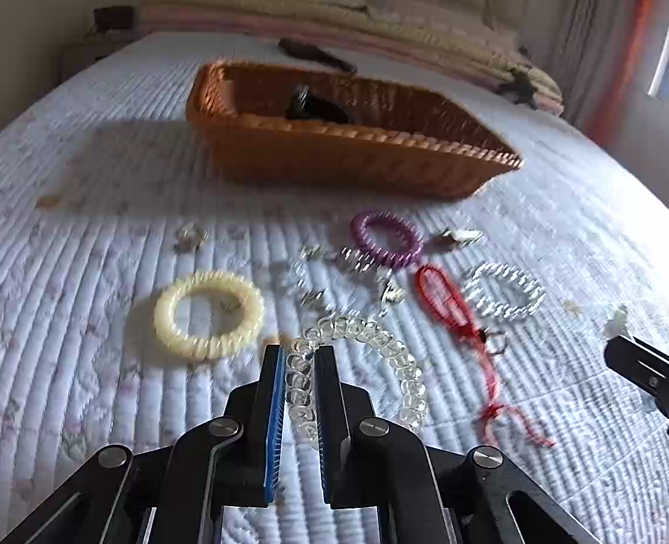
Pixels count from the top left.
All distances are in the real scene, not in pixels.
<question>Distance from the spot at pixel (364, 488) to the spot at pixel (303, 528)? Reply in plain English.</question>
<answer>Close to 7.3 cm.</answer>
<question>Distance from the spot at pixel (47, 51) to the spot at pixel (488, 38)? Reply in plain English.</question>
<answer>Close to 189.1 cm.</answer>
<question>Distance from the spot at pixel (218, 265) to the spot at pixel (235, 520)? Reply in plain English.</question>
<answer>Close to 13.7 cm.</answer>
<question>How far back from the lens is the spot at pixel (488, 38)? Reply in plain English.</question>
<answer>About 118.6 cm from the camera.</answer>
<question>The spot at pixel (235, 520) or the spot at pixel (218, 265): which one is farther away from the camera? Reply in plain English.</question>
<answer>The spot at pixel (218, 265) is the farther one.</answer>
